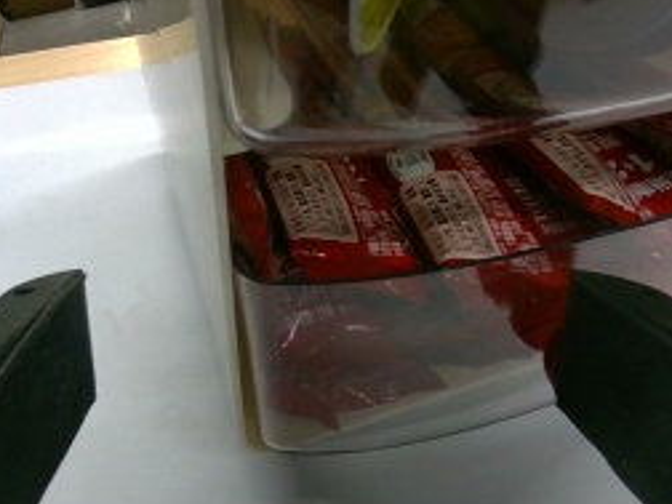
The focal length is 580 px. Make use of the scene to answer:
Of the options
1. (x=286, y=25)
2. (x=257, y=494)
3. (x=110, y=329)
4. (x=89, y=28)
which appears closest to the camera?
(x=286, y=25)

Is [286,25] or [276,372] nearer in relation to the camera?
[286,25]

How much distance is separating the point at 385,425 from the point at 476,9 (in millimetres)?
96

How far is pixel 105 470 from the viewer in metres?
0.147

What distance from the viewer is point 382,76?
0.077 meters

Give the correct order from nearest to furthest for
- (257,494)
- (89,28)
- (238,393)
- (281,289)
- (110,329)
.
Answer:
(281,289) < (238,393) < (257,494) < (110,329) < (89,28)

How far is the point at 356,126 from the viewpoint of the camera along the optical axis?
0.076 metres

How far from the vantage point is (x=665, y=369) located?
0.079 meters

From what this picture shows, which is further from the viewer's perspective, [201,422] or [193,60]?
[201,422]

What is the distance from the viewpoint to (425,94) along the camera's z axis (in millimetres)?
78

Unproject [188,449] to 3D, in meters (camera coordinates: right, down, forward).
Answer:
(-0.040, 0.053, 0.152)

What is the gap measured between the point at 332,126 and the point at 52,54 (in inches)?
13.28

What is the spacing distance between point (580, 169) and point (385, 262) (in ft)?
0.176

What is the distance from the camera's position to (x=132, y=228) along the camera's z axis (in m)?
0.211

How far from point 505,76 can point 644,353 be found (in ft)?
0.137

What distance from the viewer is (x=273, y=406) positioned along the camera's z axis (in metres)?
0.116

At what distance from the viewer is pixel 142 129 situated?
0.256 metres

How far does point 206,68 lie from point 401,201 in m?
0.063

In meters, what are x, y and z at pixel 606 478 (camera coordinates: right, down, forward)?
(0.068, 0.058, 0.153)

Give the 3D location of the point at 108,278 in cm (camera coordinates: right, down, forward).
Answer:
(-7.9, 0.9, 19.3)

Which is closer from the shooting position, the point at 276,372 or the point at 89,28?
the point at 276,372

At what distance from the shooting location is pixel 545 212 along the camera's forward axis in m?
0.121

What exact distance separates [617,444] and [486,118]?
0.166ft
